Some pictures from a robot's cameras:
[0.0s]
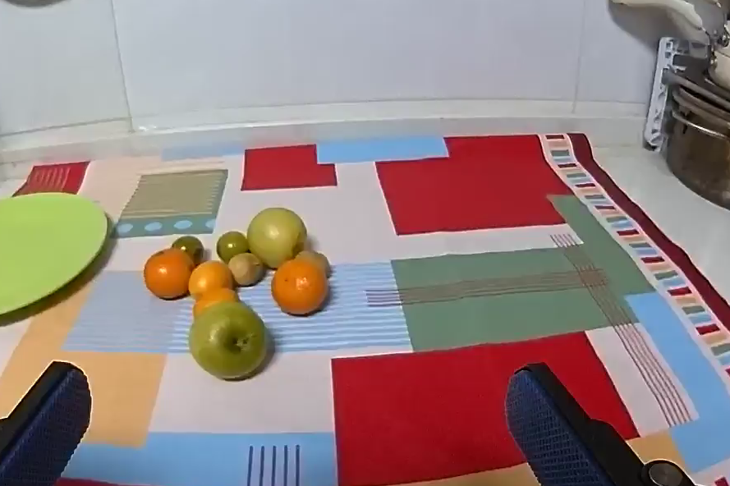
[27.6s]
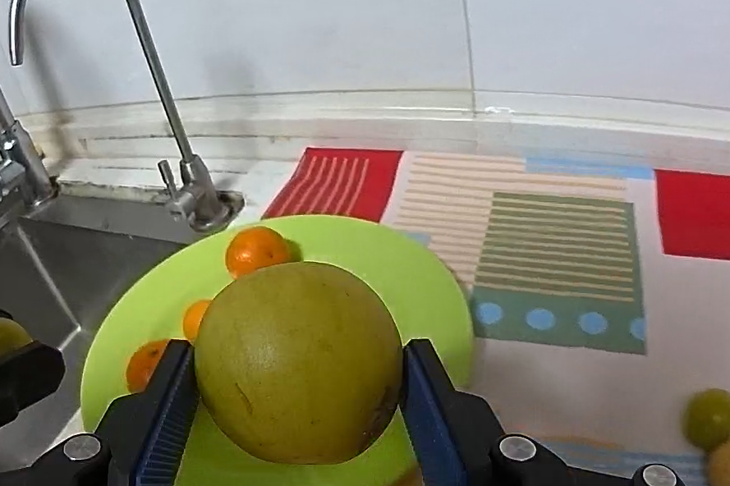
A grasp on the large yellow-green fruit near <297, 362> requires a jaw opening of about 4.5 cm.
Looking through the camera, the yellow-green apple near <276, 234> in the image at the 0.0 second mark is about 40.3 cm away.
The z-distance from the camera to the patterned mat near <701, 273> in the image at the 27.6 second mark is 24.5 cm.
